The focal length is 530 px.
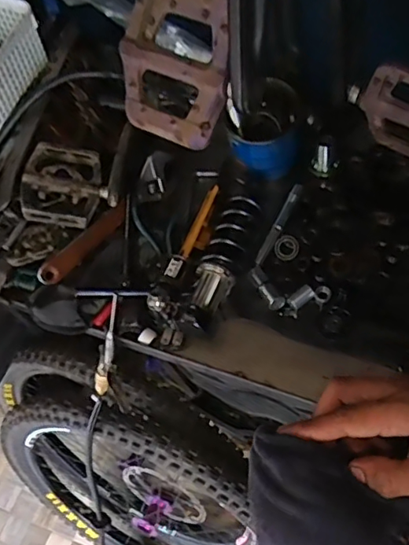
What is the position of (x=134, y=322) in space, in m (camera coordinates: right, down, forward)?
(-0.084, 0.065, 0.674)

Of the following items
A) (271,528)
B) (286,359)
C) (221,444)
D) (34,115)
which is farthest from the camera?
(221,444)

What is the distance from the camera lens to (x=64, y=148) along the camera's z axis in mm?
757

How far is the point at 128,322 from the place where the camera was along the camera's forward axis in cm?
67.9

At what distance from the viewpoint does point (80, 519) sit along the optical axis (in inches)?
50.97

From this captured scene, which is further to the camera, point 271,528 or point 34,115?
point 34,115

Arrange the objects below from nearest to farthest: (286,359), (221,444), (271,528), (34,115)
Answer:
1. (271,528)
2. (286,359)
3. (34,115)
4. (221,444)

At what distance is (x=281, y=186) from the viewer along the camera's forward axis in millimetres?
759

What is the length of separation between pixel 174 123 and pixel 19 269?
1.308 feet

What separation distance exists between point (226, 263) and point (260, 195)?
16.9cm

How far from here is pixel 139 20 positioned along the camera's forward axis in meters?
0.45

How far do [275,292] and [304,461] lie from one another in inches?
13.29

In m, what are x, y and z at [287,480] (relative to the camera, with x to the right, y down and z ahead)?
(0.055, 0.138, 0.336)

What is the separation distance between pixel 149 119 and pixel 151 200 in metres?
0.32

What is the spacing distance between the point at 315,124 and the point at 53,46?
37.3cm

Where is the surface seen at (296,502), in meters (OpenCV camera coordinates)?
(0.060, 0.150, 0.329)

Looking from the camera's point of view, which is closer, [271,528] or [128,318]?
[271,528]

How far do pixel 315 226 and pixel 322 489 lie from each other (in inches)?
17.27

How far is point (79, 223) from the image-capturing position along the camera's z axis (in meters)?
0.71

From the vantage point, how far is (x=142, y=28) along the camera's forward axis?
451mm

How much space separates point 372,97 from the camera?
449mm

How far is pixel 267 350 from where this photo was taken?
0.66m
